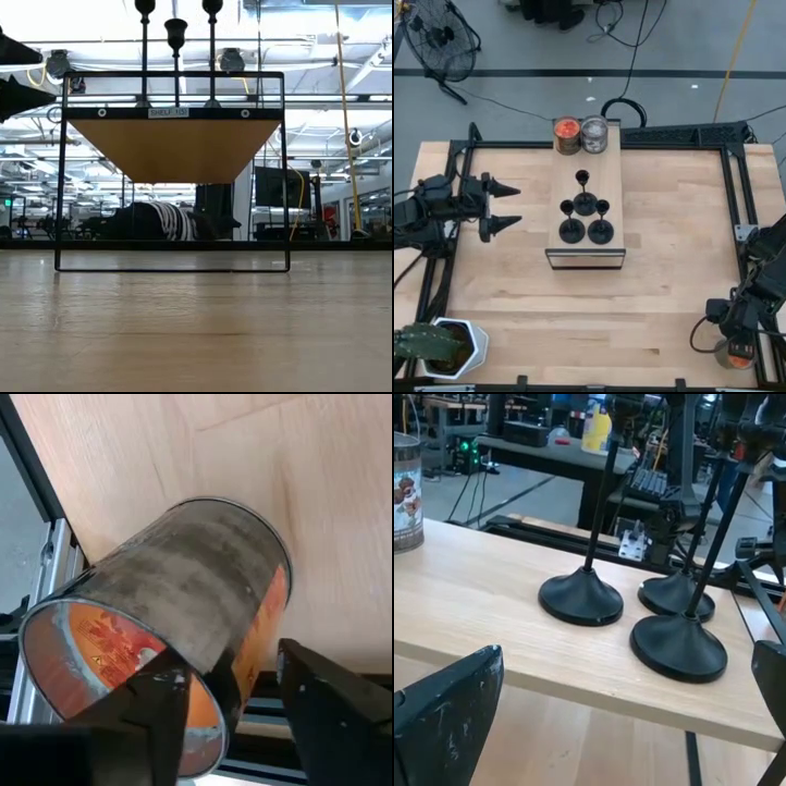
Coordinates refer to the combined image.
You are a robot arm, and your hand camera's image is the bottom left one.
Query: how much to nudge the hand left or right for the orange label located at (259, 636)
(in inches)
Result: It comes to 0.5 in to the right.
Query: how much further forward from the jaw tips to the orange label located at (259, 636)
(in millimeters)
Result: 21 mm in the pointing direction.
